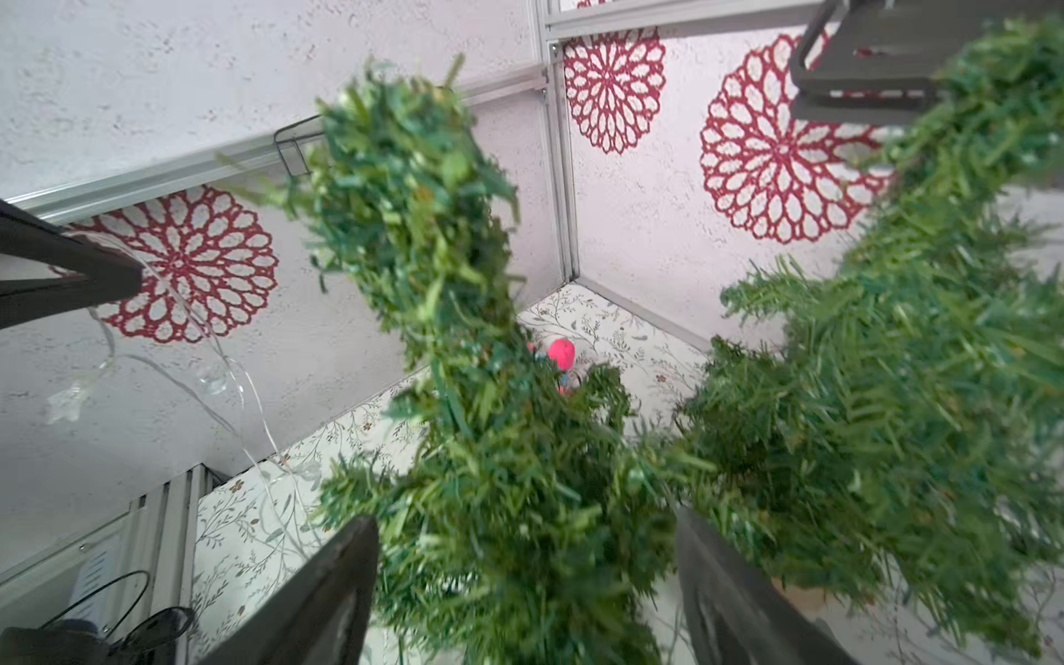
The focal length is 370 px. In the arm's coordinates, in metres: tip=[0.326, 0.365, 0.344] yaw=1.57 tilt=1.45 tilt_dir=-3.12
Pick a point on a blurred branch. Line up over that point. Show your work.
Blurred branch: at (517, 460)
Going straight down, the gripper lands at: (548, 600)
Offset right in the image ≈ -0.004 m
Offset up in the image ≈ 0.024 m
Image right, in the arm's axes = (cos(yaw), sin(yaw)) = (cos(1.57), sin(1.57)) = (0.001, 1.000)
Image up, in the arm's axes = (-sin(yaw), cos(yaw)) = (-1.000, 0.001)
Move = offset right · image right + offset up · image up = -0.004 · (0.001, 1.000) + 0.024 · (-1.000, 0.001) = (-0.024, -0.004) m
New position = tip + move = (0.326, 0.365) + (-0.024, -0.004) = (0.302, 0.361) m
Distance to move = √((-0.024)² + (-0.004)²) = 0.024 m
Lined up before moving (within 0.02 m)? 0.024 ≥ 0.02, so no
